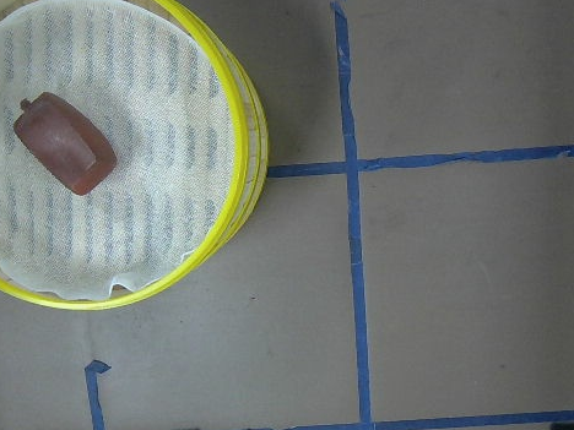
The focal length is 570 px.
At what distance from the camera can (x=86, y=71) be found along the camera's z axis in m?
0.396

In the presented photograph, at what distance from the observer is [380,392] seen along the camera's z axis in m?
0.500

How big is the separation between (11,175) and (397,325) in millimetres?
322

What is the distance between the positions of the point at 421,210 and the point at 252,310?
0.170m

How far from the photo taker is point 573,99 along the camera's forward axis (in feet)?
1.477

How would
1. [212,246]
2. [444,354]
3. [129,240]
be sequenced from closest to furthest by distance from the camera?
[212,246]
[129,240]
[444,354]

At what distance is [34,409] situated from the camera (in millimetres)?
531

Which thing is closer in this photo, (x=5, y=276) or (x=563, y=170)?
(x=5, y=276)

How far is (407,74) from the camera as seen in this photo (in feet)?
1.508

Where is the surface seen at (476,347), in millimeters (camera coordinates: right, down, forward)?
(166, 116, 486)

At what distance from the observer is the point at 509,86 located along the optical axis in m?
0.454

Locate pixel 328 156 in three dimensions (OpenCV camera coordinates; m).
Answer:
(0.034, -0.049, 0.474)

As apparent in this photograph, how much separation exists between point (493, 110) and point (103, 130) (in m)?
0.299

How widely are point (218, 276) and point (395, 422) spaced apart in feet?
0.674

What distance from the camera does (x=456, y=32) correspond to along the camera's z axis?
0.452 meters

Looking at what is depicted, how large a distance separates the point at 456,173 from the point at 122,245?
0.269 meters

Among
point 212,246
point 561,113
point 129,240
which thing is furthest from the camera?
point 561,113

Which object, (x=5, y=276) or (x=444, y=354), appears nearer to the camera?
(x=5, y=276)

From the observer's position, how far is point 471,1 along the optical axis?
44.7cm

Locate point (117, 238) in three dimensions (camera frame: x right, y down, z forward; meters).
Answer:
(-0.119, 0.017, 0.411)

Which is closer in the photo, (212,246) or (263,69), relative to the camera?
(212,246)

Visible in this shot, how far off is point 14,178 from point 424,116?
0.310 m

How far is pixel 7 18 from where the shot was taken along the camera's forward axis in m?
0.381
